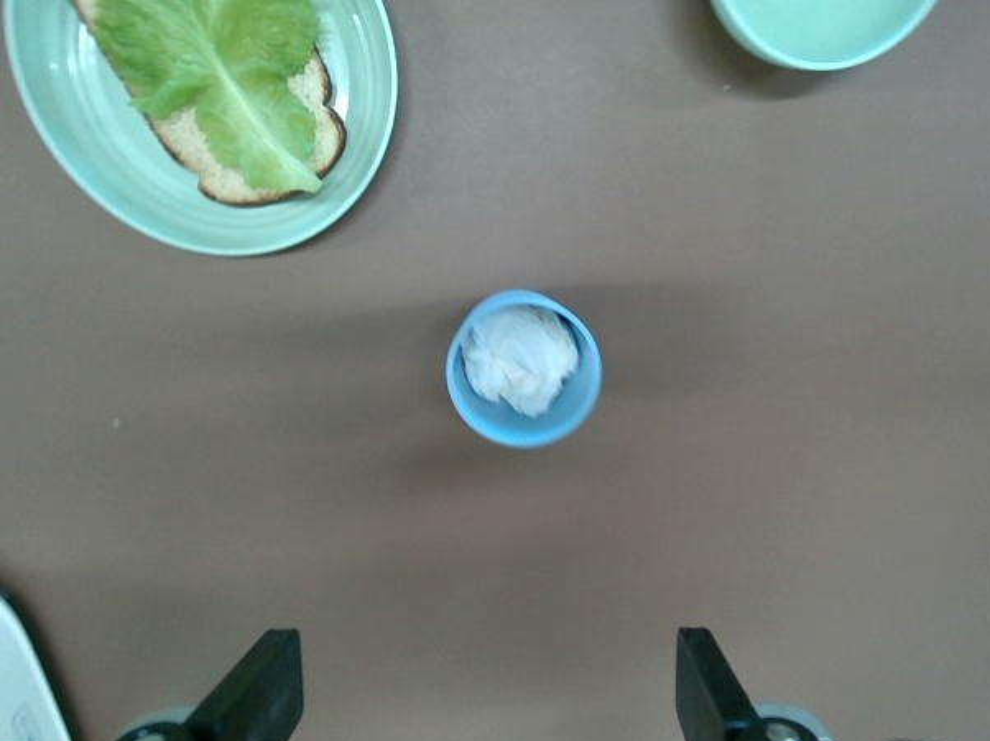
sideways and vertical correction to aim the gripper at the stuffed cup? Right by 0.5 centimeters; up by 6.3 centimeters
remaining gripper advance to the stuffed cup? About 21.9 centimeters
